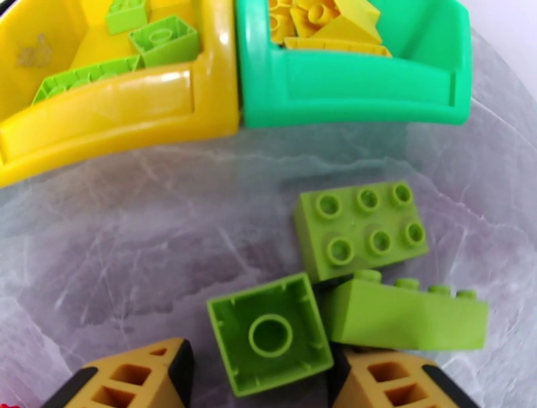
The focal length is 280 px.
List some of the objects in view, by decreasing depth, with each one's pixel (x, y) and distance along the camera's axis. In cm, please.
green toy brick: [122, 15]; 14.5 cm
yellow toy brick: [282, 26]; 13.9 cm
yellow toy brick: [374, 13]; 13.7 cm
yellow toy brick: [304, 29]; 12.8 cm
green toy brick: [170, 39]; 12.4 cm
yellow toy brick: [290, 43]; 12.2 cm
yellow toy brick: [320, 14]; 12.2 cm
yellow toy brick: [341, 27]; 11.5 cm
green toy brick: [54, 85]; 10.8 cm
teal plastic bin: [428, 77]; 10.1 cm
green toy brick: [342, 231]; 9.4 cm
yellow plastic bin: [197, 99]; 8.9 cm
green toy brick: [272, 335]; 8.3 cm
green toy brick: [361, 311]; 7.4 cm

